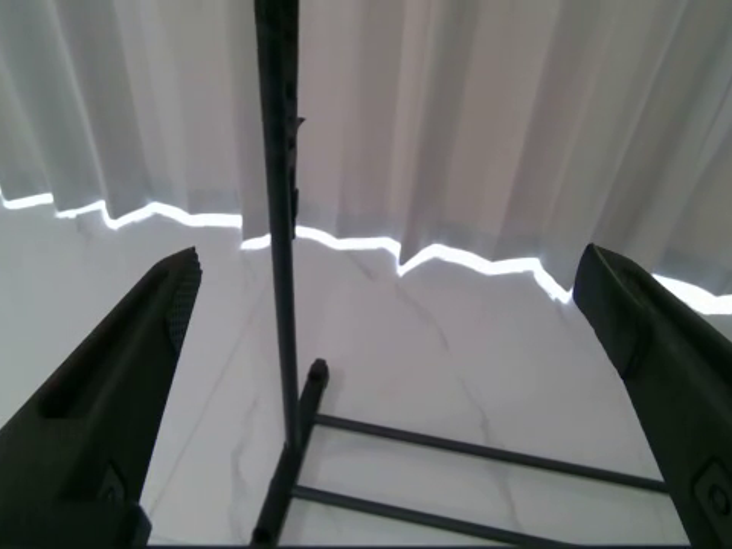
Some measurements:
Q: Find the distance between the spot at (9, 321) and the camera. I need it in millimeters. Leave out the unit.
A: 1022
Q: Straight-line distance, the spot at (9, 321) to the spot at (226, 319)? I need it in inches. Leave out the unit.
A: 17.9
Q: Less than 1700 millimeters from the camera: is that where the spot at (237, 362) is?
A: Yes.
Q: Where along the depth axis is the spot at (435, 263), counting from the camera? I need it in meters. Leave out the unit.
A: 1.289
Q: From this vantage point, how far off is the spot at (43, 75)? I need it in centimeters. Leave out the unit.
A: 115.0
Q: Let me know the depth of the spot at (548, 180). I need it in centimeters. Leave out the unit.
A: 116.2
